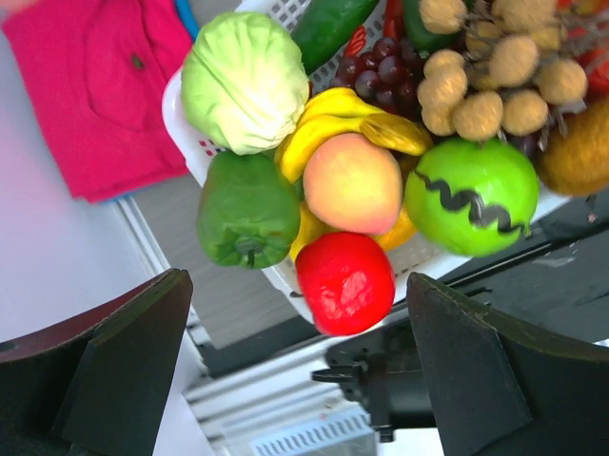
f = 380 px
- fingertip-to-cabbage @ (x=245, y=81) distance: 15.2 cm
